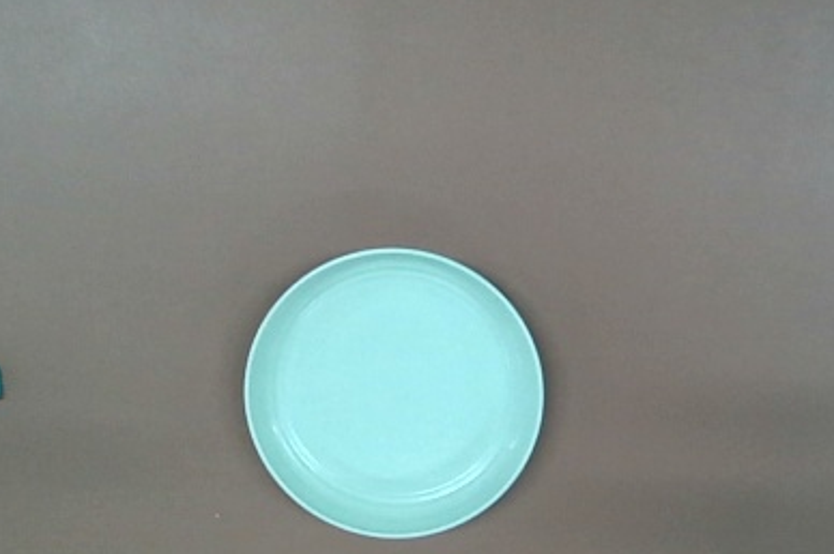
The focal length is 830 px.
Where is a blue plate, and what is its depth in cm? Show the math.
Position in the image: (394, 391)
Edges: (246, 394), (542, 394)
Apparent span = 542 - 246 = 296 px
Real span: about 19.8 cm
Depth = focal length * real span / apparent span = 830 * 19.8 / 296 = 55.5 cm
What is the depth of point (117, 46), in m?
0.542
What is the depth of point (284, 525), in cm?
59.5
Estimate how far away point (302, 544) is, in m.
0.598
